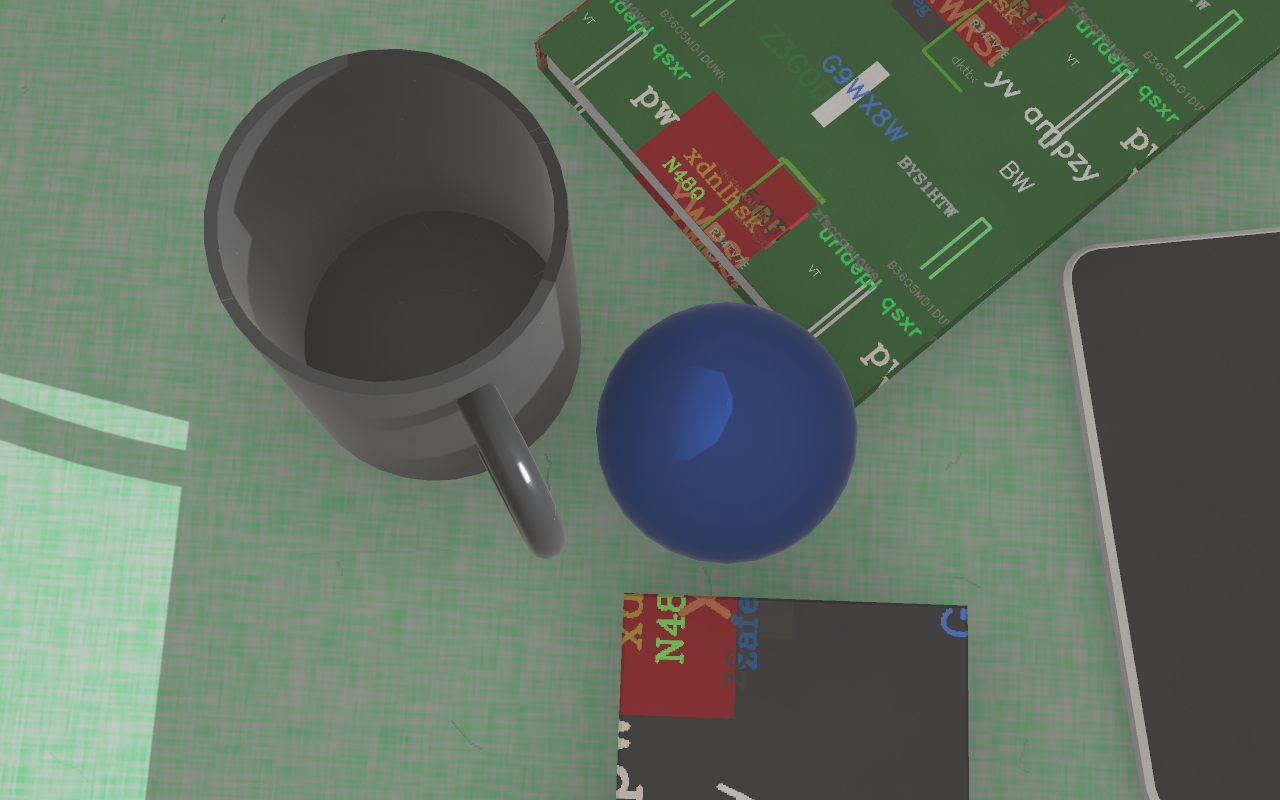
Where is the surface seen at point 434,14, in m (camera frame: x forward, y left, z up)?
(0.487, 0.060, 0.113)

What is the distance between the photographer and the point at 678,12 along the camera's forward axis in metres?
0.467

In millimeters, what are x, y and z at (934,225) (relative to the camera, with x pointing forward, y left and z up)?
(453, -80, 48)

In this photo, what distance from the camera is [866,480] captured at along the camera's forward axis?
0.457 metres

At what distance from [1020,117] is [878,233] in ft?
0.173

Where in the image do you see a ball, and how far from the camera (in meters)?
[726, 432], 0.392 meters

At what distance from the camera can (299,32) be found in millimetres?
485

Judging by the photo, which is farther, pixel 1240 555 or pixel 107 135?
pixel 107 135

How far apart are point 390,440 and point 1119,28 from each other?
23.5cm

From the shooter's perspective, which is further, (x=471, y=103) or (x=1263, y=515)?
(x=1263, y=515)

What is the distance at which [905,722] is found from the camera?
0.416 meters

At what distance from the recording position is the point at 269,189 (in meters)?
0.395

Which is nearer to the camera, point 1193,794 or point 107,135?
point 1193,794

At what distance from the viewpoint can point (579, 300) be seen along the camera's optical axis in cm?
46.8

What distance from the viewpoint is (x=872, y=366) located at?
1.458ft

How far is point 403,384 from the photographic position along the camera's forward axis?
35.5cm

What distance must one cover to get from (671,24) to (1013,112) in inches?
3.87

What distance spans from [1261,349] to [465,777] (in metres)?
0.246
